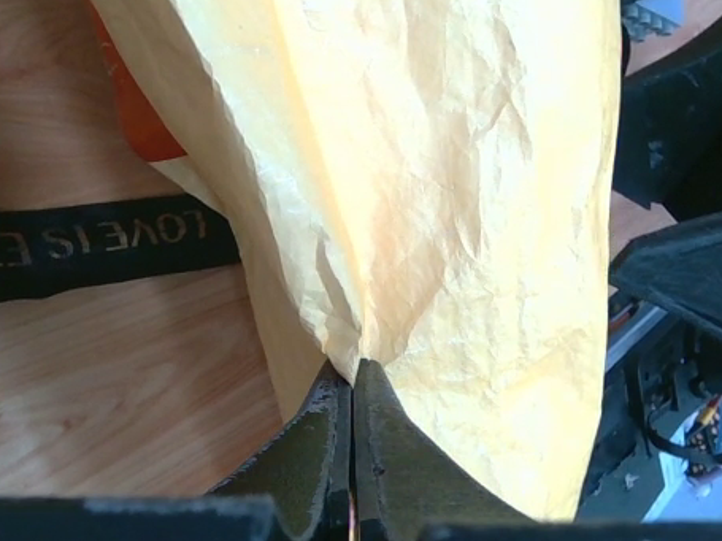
The spot at pixel (x=2, y=164) is how far from the camera (millimeters)?
173
Compare the depth of the spot at pixel (x=630, y=413) and the spot at pixel (x=23, y=238); which is closer to the camera?
spot at pixel (x=23, y=238)
Give me the range from the camera to the spot at pixel (x=518, y=425). Answer in millimeters.
152
whether the spot at pixel (x=659, y=253) is farther from the viewer than the spot at pixel (x=541, y=268)
Write 1 for yes and 0 for no.
1
What's the range from the camera to the spot at pixel (x=357, y=105) (millimeters)?
122
